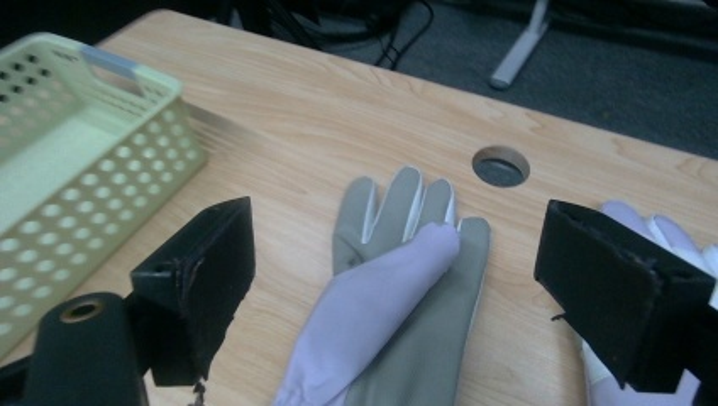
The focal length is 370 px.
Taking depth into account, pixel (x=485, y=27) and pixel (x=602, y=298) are 174.5 cm apart.
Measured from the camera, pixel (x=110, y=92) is 36.5 cm away.
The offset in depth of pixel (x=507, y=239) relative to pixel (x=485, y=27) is -127.4 cm.
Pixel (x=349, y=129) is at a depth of 36.9 cm.
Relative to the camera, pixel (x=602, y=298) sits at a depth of 7.2 cm.
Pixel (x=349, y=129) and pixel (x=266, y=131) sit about 8.6 cm from each other.
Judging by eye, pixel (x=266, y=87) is 42.0 cm from the camera.
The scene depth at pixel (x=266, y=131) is 37.7 cm.
